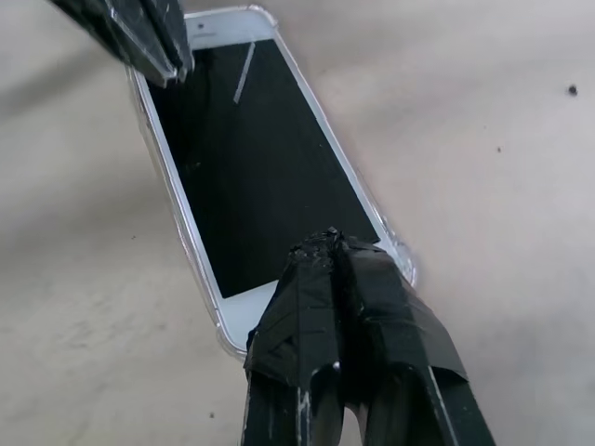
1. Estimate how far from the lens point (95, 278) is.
About 10.8 centimetres from the camera.
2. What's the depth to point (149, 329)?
Looks like 10.2 centimetres.
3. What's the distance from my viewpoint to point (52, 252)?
It's 11.0 centimetres away.
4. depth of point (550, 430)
Approximately 9.2 centimetres.
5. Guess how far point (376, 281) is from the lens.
7.0 centimetres from the camera.
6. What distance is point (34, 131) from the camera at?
About 12.5 centimetres.
